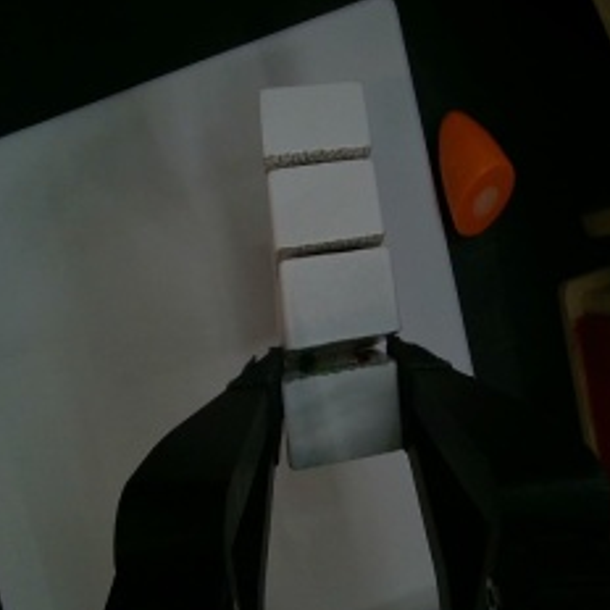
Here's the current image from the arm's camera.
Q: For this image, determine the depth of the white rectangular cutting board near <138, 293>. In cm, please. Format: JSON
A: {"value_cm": 18.7}
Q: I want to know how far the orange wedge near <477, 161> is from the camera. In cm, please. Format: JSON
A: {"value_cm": 17.9}
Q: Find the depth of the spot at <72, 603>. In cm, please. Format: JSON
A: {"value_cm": 18.4}
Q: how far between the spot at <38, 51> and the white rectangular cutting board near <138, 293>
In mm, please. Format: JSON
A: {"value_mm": 92}
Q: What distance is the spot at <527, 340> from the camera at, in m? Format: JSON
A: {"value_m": 0.199}
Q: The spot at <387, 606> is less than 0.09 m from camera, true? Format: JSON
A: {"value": false}
